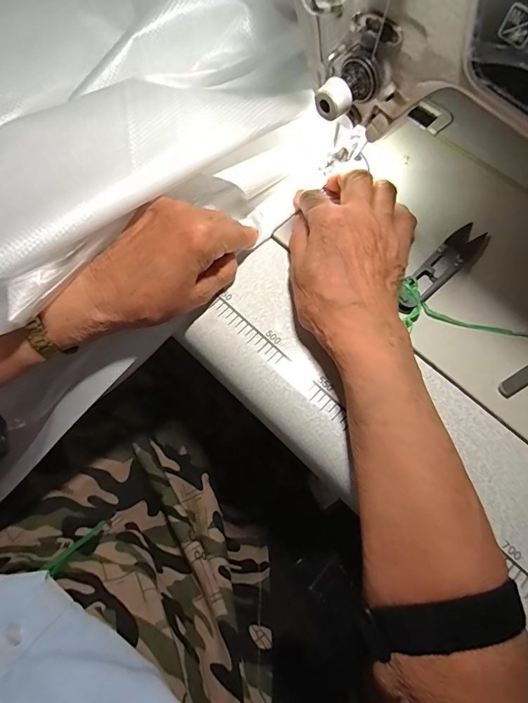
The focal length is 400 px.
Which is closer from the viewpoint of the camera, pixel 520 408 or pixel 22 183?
pixel 22 183

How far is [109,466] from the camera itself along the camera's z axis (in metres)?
0.460

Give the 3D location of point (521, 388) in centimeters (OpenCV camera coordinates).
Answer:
(17.8, 2.5, 27.9)

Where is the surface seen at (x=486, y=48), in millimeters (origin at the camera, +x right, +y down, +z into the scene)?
(89, -121, 162)

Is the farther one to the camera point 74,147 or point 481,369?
point 481,369

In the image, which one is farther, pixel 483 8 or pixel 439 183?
pixel 439 183

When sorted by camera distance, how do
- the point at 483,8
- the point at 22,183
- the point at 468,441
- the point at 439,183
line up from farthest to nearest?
the point at 439,183, the point at 468,441, the point at 22,183, the point at 483,8

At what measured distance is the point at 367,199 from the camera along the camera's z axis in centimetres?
27.9

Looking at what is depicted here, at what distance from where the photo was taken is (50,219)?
0.748 feet

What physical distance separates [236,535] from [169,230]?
402 mm

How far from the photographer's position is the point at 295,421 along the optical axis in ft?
0.911

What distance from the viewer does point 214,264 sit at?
0.277m

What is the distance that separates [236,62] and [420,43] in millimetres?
173

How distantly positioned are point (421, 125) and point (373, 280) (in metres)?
0.199

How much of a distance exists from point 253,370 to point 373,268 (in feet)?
0.348

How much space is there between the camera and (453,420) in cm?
27.3

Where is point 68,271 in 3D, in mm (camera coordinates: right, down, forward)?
(-115, -47, 239)

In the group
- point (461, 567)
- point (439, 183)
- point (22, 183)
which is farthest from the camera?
point (439, 183)

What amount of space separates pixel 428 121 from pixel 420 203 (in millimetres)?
94

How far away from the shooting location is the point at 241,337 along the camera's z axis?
11.48 inches

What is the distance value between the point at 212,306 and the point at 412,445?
165mm

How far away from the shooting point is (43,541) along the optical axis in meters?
0.380

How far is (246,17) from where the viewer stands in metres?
0.302
